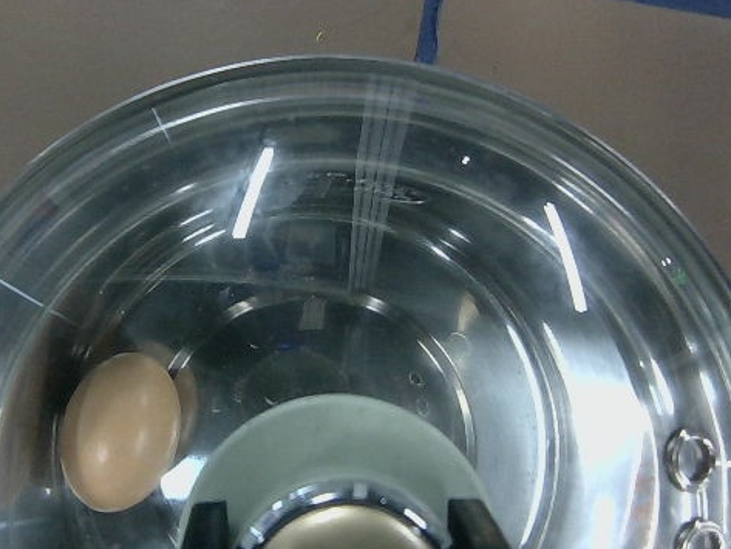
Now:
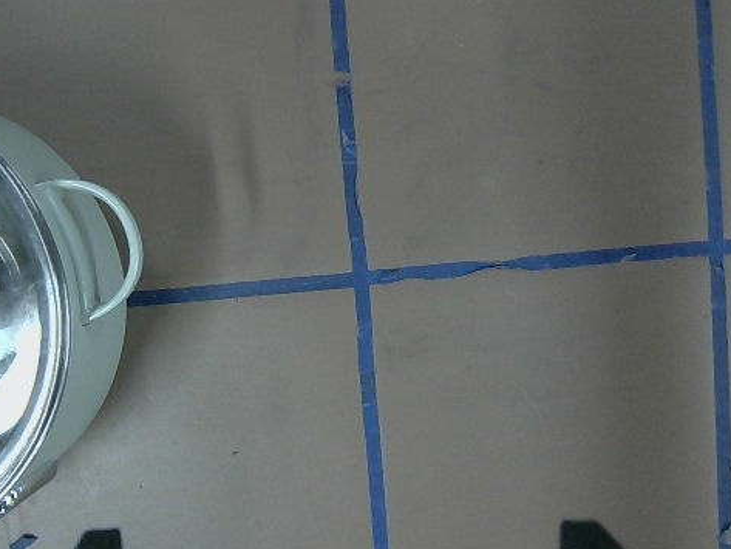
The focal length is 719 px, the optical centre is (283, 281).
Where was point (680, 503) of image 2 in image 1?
out of view
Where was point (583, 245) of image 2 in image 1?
out of view
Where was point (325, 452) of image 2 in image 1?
out of view
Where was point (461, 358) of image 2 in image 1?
out of view
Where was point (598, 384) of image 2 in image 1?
out of view
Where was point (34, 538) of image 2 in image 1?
out of view
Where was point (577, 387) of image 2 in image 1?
out of view
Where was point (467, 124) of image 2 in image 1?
out of view
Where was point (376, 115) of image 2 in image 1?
out of view
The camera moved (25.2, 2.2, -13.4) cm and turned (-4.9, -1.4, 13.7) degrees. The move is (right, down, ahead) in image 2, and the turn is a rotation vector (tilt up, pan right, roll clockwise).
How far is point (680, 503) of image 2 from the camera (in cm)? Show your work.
Same point in image 1: out of view, so can't triangulate
Estimated depth ≈ 48.5 cm
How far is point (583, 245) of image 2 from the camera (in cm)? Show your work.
Same point in image 1: out of view, so can't triangulate
Estimated depth ≈ 47.2 cm
